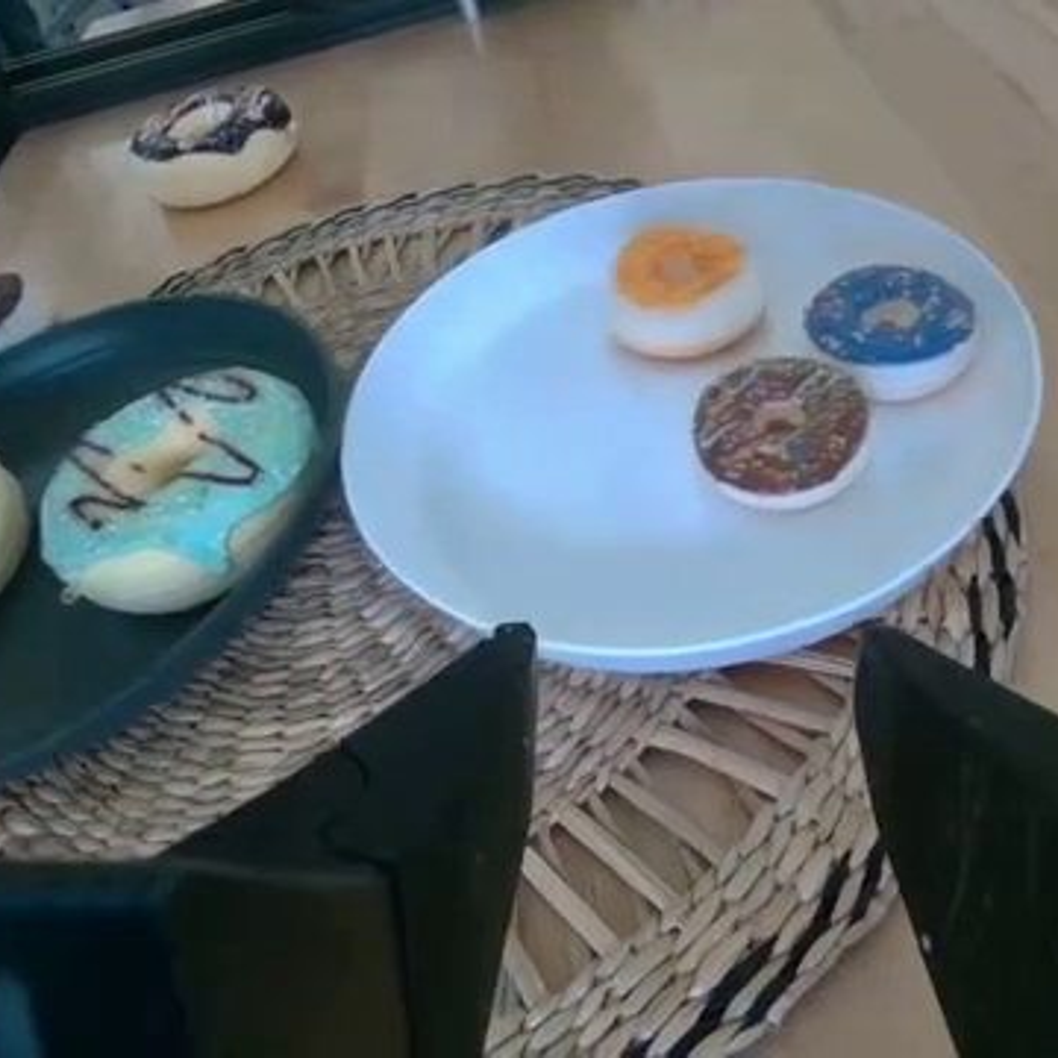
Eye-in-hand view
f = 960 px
If this photo were rotated 360 degrees, which side would the orange mini donut at pixel (692, 298) be on, right or left?

right

If the camera had to dodge the small brown mini donut at pixel (783, 415), which way should it dodge, left or right?

left

